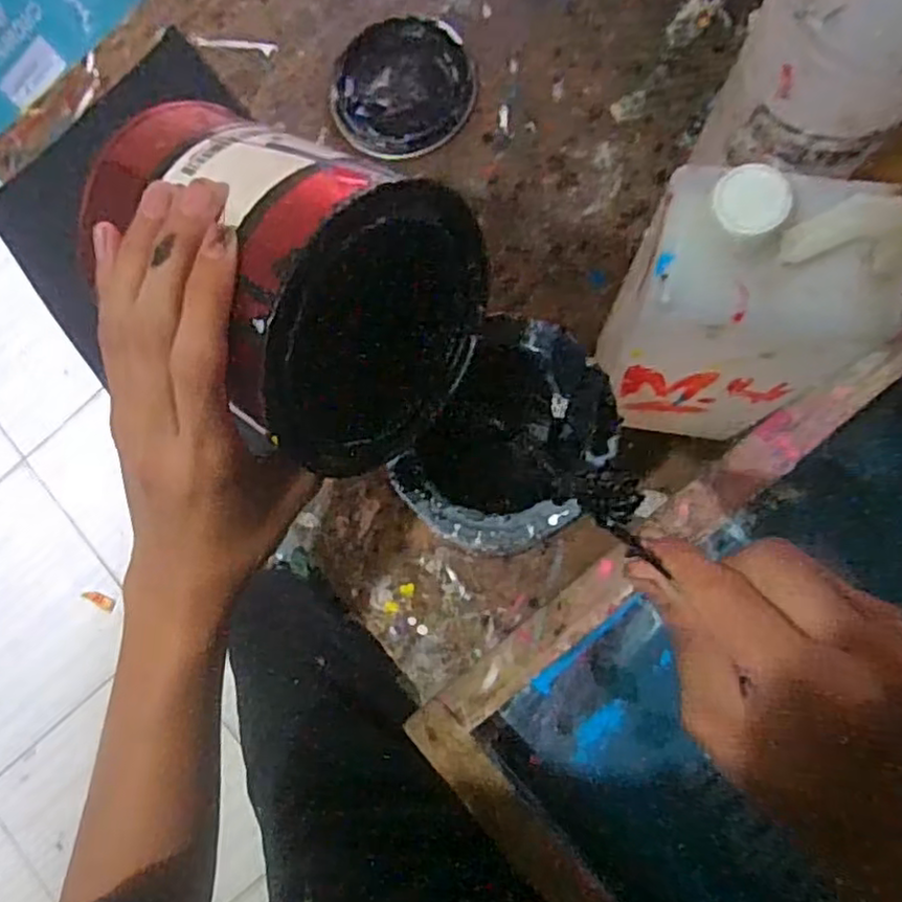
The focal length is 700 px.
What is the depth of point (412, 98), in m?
0.49
